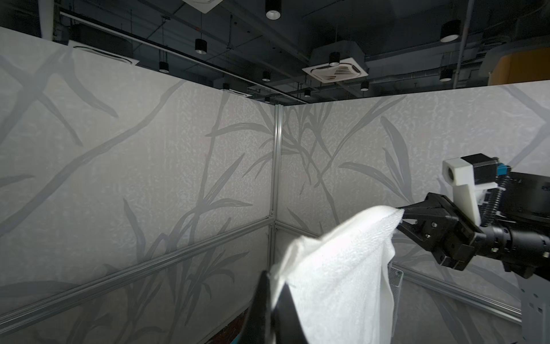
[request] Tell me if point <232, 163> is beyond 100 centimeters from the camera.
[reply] nope
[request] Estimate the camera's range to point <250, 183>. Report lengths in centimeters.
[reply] It's 92 centimeters away.
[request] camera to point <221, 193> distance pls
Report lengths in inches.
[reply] About 32 inches from the camera.
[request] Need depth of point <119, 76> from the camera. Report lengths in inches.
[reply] Point <119, 76> sits about 20 inches away.
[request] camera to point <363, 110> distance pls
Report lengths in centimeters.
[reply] Looks like 74 centimeters.
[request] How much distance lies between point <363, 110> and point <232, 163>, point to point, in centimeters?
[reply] It comes to 56 centimeters.
